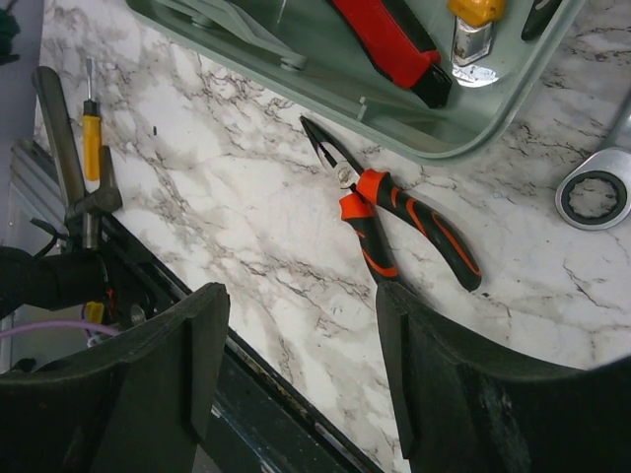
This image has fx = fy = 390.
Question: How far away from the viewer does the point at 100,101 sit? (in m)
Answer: 0.433

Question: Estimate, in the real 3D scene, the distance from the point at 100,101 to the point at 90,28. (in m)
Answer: 0.079

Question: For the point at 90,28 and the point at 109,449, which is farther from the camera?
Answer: point at 90,28

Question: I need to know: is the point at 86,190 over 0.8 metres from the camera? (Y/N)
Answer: N

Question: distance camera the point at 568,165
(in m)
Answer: 0.196

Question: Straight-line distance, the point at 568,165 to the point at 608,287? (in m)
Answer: 0.065

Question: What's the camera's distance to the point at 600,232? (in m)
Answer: 0.192

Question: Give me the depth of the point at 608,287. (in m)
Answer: 0.194

